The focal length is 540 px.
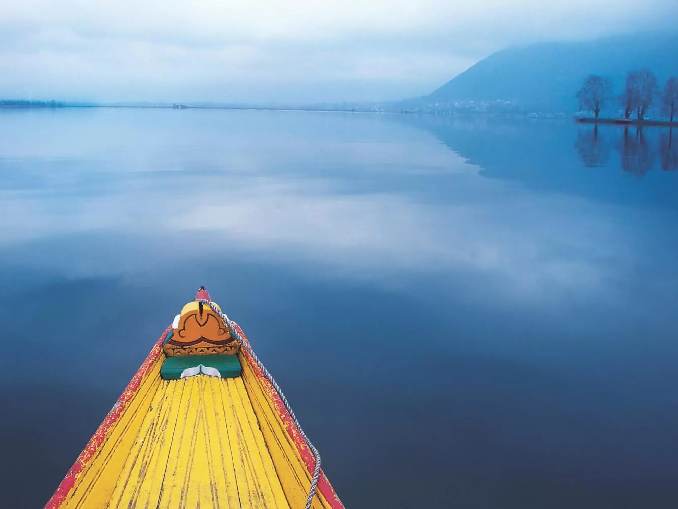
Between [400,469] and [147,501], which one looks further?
[400,469]

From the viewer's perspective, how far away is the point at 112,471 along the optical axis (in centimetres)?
481

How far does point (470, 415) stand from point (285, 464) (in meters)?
3.58

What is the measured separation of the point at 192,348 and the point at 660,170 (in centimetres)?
3649

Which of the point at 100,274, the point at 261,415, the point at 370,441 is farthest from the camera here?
the point at 100,274

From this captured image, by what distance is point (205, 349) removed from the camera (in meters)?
7.33

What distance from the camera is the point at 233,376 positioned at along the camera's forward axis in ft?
22.3

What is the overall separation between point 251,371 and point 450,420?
9.29ft

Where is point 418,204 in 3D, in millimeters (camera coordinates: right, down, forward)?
(3447, -2185, 23747)

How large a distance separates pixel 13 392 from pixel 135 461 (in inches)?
163

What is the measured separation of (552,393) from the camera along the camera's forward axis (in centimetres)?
812

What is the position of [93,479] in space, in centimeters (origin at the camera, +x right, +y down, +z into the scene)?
(-208, 190, 459)

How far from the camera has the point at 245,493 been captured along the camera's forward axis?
4641 mm

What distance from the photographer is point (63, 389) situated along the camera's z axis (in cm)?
818

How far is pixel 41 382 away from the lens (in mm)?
8351

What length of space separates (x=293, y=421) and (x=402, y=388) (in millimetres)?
3367

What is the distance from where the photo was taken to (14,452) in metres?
6.73

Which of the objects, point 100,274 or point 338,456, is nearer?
point 338,456

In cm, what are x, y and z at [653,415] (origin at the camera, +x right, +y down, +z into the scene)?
(436, 223, 755)

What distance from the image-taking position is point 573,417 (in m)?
7.55

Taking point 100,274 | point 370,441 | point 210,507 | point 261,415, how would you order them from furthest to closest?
point 100,274 → point 370,441 → point 261,415 → point 210,507

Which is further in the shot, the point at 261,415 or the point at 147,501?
the point at 261,415

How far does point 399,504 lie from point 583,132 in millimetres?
80319
